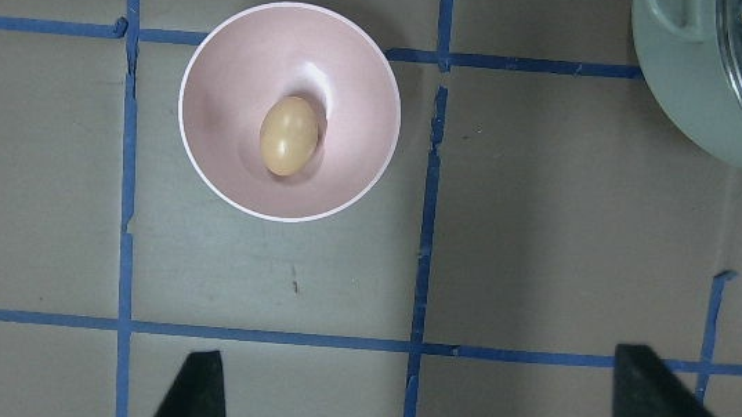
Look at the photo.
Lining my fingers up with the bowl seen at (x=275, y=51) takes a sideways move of 80 millimetres to the left.
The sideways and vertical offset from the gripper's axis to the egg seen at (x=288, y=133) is 68 millimetres to the left and 27 millimetres up.
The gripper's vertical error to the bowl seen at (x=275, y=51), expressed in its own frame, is 87 millimetres up.
